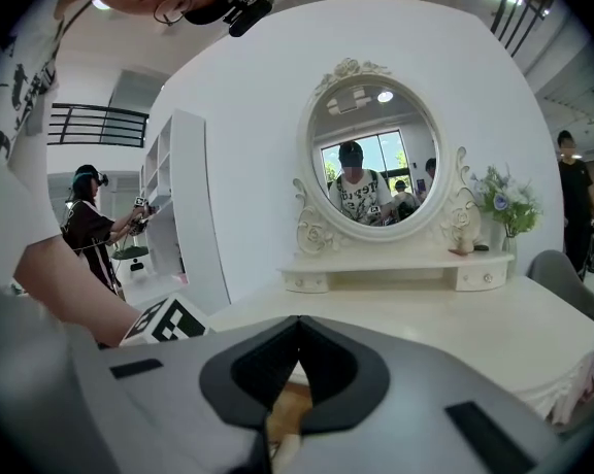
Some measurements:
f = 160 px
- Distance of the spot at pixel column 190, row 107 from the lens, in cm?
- approx. 99.7 centimeters
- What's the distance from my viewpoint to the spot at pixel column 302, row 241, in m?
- approx. 0.621 meters
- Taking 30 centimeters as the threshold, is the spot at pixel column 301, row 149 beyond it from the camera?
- yes
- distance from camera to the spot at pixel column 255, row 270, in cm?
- approx. 82.3 centimeters
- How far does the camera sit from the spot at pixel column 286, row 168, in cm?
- approx. 63.4 centimeters
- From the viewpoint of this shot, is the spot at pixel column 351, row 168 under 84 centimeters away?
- yes
